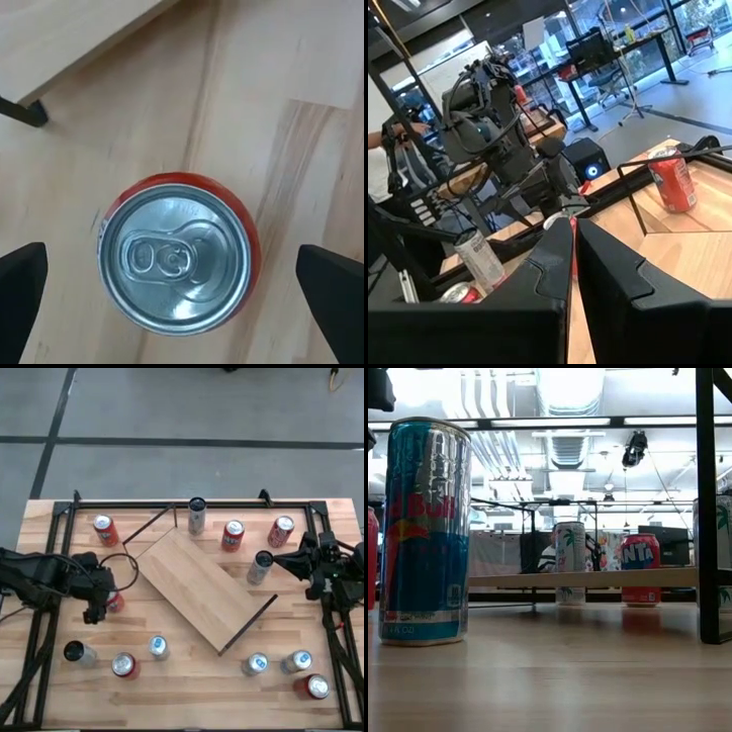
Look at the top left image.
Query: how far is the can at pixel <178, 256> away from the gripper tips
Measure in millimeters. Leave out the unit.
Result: 15
